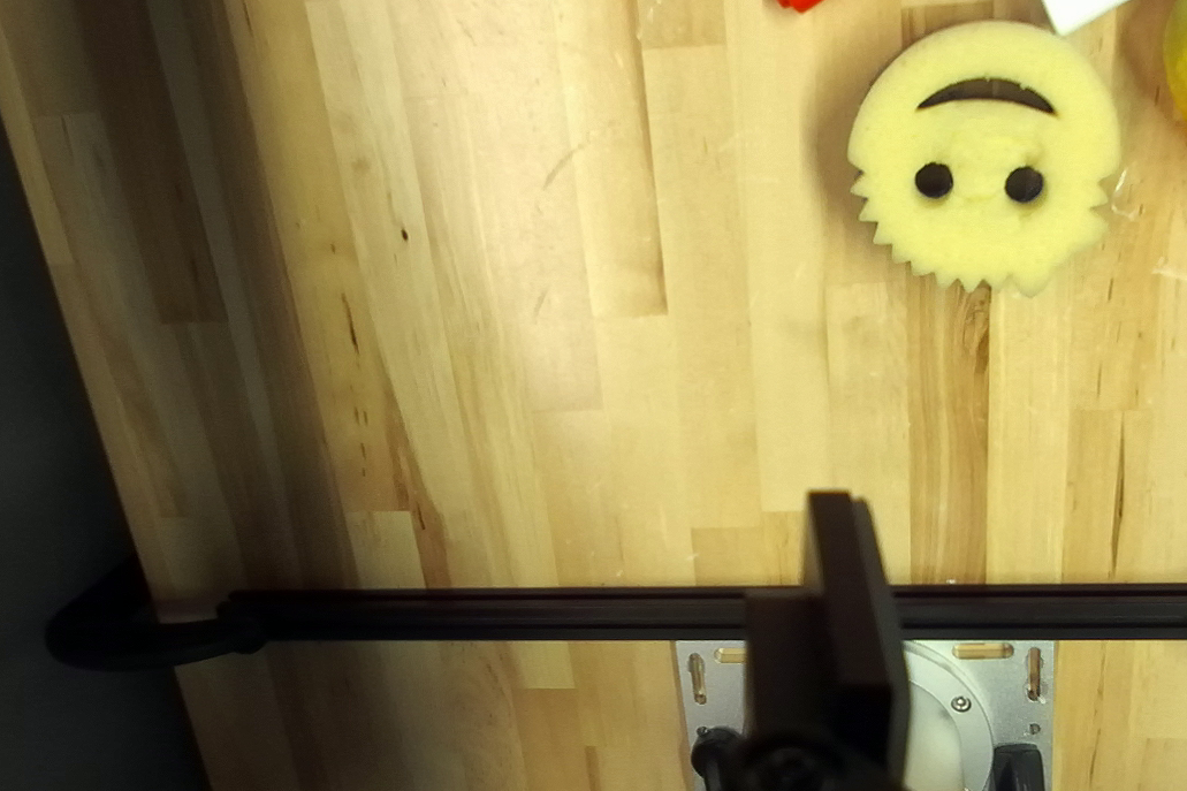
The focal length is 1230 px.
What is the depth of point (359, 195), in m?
0.546
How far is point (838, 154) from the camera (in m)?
0.511
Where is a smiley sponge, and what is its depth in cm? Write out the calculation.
Pixel: (984, 131)
Opposite edges: (956, 281), (1011, 22)
Size in pixels = sqrt((1011 - 956)^2 + (281 - 22)^2) = 265 px
True size ≈ 9.5 cm
Depth = focal length * true size / size in pixels = 1230 * 9.5 / 265 = 44.1 cm
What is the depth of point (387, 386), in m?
0.586
